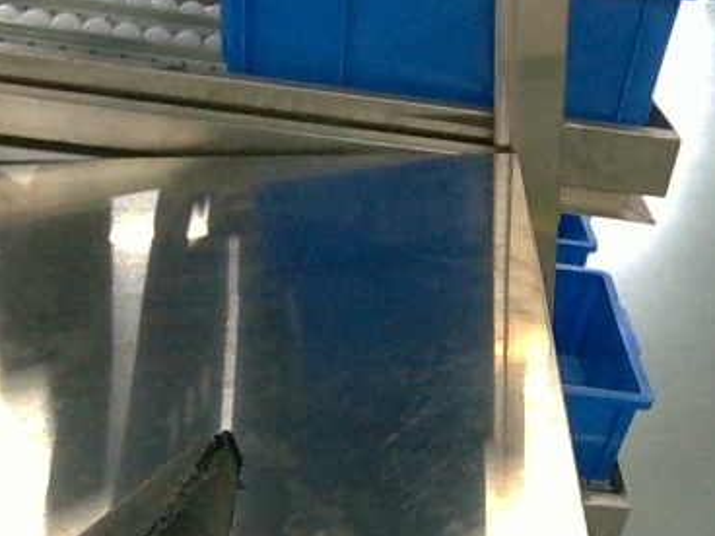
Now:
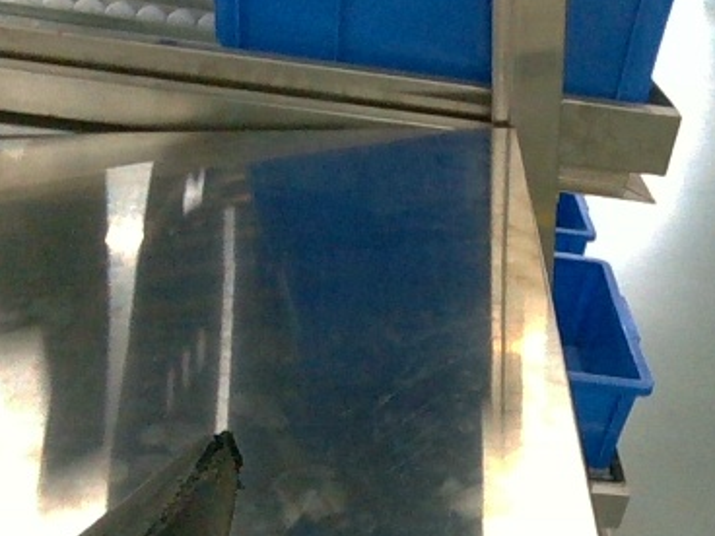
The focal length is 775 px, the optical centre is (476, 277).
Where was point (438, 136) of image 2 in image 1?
[441, 162]
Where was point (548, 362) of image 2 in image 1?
[549, 400]
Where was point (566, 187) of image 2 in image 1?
[567, 208]
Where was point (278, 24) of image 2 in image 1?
[284, 48]
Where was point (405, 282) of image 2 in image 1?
[409, 316]
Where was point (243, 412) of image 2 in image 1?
[253, 451]
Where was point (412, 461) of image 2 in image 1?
[418, 502]
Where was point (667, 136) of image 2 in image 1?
[667, 159]
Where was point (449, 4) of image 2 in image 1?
[452, 30]
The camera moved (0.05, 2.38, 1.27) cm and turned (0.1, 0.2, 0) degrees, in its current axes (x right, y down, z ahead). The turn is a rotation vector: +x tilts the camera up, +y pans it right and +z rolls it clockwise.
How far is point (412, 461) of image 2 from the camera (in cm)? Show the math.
In image 1: (418, 502)
Lens distortion: small
With the camera's turn undone = (418, 502) rotated by (-0.1, -0.2, 0) degrees = (415, 504)
Parallax in y = 504 - 461 = 43 px
Pixels from centre = 504 - 277 = 227 px
Depth = (focal length · move down - pixels from centre · move ahead) / parallax = (775 · 2.38 - 227 · 1.27) / 43 = (1844.5 - 288.29) / 43 = 1556.21 / 43 = 36.2 cm
